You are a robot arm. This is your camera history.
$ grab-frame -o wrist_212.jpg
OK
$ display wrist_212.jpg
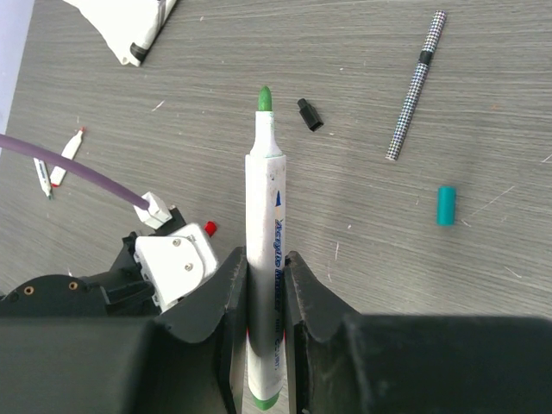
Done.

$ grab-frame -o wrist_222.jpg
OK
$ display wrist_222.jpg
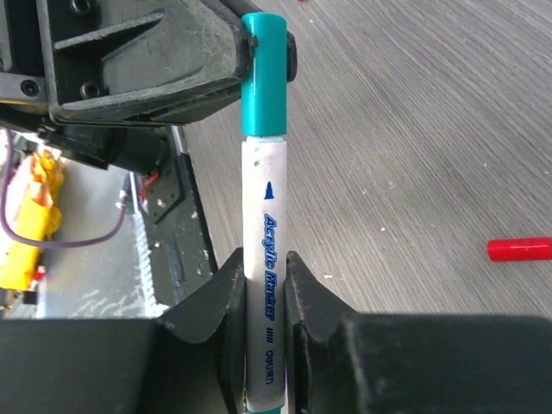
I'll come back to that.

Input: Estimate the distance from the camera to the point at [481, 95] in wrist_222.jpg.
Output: 24.8 cm
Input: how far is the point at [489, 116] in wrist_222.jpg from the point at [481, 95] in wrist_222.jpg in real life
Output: 1.7 cm
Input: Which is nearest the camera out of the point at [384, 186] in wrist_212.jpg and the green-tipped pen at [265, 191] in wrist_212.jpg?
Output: The green-tipped pen at [265, 191] in wrist_212.jpg
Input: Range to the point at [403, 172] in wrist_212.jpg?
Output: 32.2 cm
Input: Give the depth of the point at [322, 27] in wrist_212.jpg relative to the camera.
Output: 37.8 cm
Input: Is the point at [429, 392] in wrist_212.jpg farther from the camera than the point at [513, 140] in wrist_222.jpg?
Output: No
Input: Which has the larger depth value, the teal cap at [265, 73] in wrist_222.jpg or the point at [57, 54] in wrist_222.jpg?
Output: The point at [57, 54] in wrist_222.jpg
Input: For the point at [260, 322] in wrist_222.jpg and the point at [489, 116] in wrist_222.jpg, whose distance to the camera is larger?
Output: The point at [489, 116] in wrist_222.jpg
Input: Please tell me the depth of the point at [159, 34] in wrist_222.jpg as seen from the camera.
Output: 11.2 cm
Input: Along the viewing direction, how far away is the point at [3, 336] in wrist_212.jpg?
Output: 3.3 cm
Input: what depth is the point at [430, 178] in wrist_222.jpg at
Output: 25.7 cm
